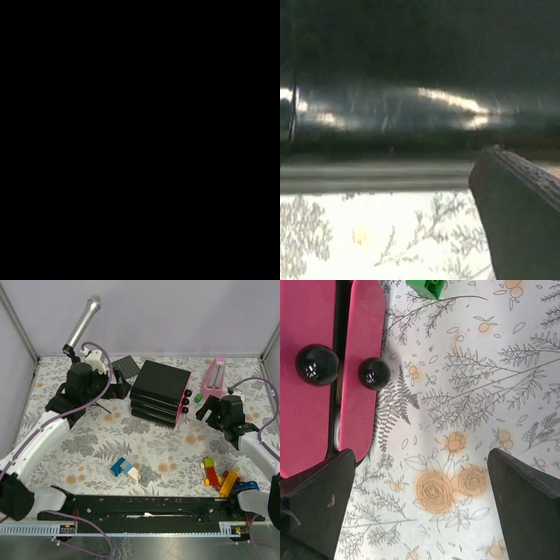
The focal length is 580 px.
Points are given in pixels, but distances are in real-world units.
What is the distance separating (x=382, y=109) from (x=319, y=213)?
18.8cm

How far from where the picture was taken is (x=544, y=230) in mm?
114

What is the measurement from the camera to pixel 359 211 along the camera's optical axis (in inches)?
16.94

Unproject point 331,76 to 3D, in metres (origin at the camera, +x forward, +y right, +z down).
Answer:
(0.236, -0.037, -0.026)

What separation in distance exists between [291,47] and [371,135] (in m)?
0.051

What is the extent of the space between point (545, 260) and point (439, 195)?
0.353m

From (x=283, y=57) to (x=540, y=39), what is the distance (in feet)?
0.442

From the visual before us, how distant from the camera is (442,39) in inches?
10.48

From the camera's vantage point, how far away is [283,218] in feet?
1.313

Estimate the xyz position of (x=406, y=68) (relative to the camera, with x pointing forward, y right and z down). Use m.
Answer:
(0.254, -0.007, -0.032)

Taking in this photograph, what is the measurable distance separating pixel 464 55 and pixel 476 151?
0.045m

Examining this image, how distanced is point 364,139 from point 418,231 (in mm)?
219

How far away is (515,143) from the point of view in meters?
0.285

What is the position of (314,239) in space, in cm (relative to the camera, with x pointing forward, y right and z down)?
(40.9, -7.6, 7.0)

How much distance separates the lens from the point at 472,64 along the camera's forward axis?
0.272m

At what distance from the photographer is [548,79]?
29.2cm

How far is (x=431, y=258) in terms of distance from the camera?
0.453 metres

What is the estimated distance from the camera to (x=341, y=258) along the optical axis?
417 mm
